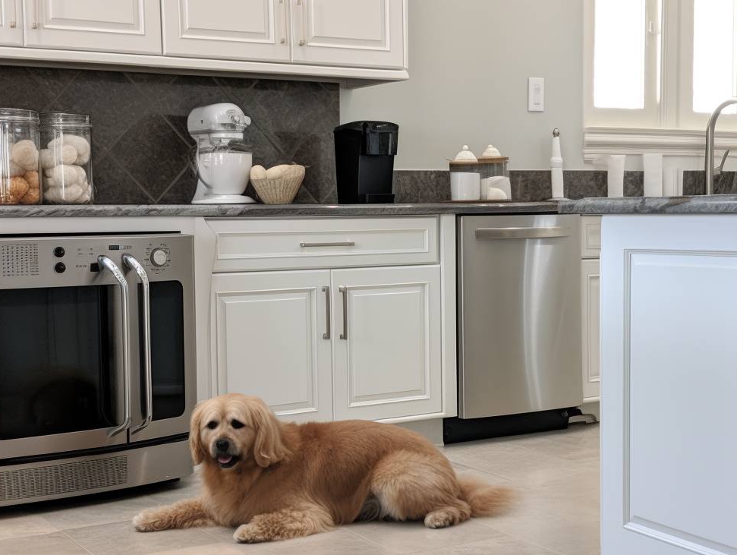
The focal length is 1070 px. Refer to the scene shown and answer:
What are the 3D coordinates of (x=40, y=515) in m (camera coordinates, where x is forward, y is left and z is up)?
(2.96, 0.91, -0.66)

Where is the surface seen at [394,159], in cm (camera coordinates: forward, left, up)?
(414, -10, 45)

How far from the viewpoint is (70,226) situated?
3052 millimetres

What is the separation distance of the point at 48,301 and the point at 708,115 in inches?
134

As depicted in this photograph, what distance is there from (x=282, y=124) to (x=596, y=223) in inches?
49.2

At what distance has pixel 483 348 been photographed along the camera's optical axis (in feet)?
12.6

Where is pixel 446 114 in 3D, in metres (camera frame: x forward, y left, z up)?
(4.41, -0.32, 0.67)

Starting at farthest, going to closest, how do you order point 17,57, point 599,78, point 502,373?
point 599,78, point 502,373, point 17,57

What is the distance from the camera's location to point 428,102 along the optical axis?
437cm

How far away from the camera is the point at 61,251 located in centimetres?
295

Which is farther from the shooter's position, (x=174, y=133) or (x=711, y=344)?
(x=174, y=133)

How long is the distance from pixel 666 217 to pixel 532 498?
4.13ft

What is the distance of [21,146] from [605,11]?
2.69 metres

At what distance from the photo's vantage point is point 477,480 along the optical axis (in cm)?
299

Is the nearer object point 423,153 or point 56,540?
point 56,540

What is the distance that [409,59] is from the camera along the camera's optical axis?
4.34 meters

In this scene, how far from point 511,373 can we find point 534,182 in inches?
41.8

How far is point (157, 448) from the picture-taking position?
314 cm

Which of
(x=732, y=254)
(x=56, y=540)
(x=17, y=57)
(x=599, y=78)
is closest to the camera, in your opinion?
(x=732, y=254)

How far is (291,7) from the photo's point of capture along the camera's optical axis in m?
3.70

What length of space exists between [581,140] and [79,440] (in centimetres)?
269

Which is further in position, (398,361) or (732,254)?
(398,361)

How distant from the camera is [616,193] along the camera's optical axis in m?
4.74
